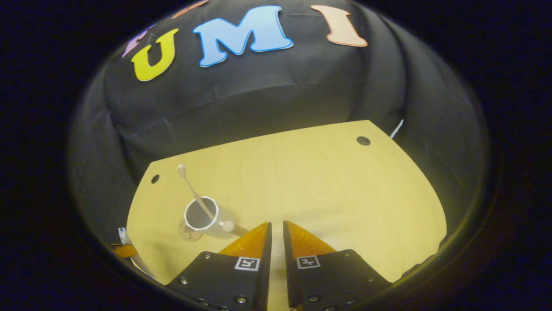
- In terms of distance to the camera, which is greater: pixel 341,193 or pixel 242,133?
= pixel 242,133
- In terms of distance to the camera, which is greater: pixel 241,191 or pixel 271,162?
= pixel 271,162
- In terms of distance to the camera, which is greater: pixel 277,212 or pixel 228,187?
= pixel 228,187
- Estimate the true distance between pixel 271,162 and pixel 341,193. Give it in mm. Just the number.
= 224
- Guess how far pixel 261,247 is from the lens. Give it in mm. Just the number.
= 91
